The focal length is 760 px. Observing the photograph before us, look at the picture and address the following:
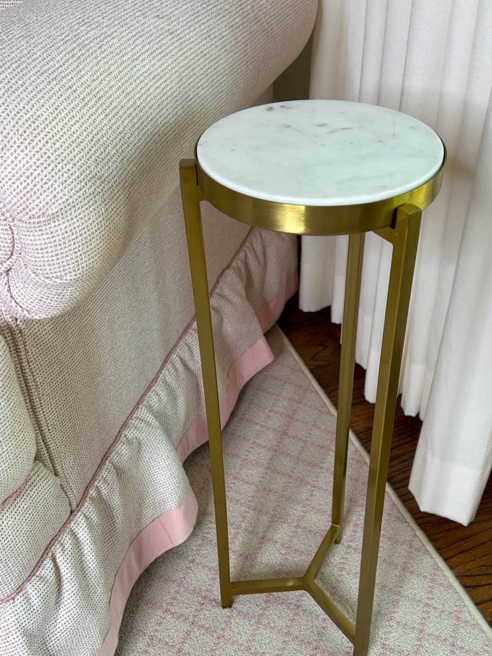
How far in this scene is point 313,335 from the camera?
1508 millimetres

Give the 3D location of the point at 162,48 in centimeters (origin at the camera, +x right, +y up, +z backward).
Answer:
(-8, 28, -78)

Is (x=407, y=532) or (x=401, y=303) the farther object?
(x=407, y=532)

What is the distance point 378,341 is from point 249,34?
55cm

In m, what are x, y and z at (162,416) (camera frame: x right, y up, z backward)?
(-0.12, -0.13, -1.08)

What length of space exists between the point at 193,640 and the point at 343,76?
91 centimetres

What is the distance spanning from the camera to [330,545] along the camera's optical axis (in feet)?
3.51

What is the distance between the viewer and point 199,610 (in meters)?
1.02

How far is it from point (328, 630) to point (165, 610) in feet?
0.74

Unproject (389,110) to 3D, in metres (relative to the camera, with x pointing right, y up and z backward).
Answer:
(0.15, 0.22, -0.78)

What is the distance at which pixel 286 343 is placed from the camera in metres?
1.49

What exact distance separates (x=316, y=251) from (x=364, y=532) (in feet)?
2.32

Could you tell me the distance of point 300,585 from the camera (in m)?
1.01

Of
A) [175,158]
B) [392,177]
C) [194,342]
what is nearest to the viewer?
[392,177]

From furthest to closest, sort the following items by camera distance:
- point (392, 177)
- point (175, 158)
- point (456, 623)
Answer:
point (456, 623)
point (175, 158)
point (392, 177)

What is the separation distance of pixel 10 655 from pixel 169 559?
35 centimetres

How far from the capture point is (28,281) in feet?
2.19

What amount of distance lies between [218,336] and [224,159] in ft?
1.94

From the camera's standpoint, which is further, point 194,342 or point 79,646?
point 194,342

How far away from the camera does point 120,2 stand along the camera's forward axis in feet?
2.60

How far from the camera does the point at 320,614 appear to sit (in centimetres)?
101

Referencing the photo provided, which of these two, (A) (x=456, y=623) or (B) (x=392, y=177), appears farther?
(A) (x=456, y=623)

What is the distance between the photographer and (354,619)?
3.27 ft
